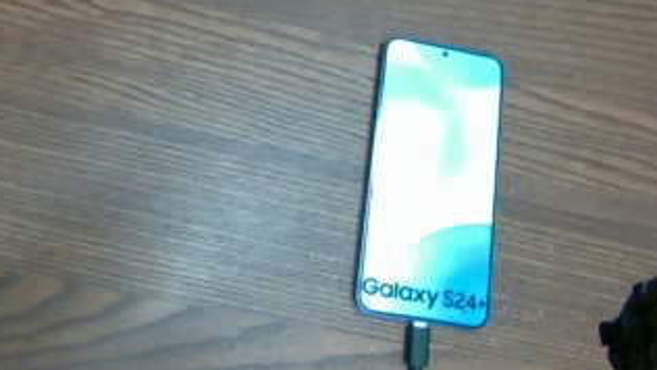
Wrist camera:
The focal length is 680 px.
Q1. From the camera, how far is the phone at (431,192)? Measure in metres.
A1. 0.381 metres

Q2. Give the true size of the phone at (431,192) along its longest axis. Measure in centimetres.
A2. 15.5 centimetres

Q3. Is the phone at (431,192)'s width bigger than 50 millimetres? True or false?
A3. true

